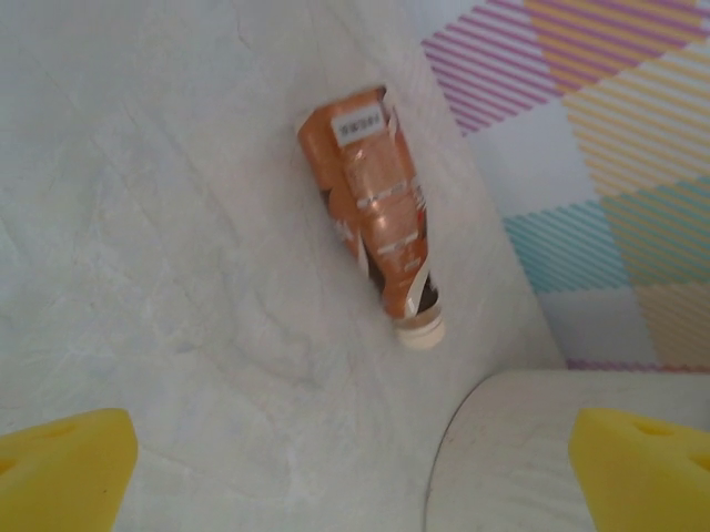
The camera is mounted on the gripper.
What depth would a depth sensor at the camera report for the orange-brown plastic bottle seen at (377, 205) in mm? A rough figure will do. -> I'd estimate 235 millimetres.
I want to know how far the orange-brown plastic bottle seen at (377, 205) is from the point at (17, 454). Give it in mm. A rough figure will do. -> 191 millimetres or so.
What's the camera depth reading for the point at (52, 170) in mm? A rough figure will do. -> It's 189 millimetres away.
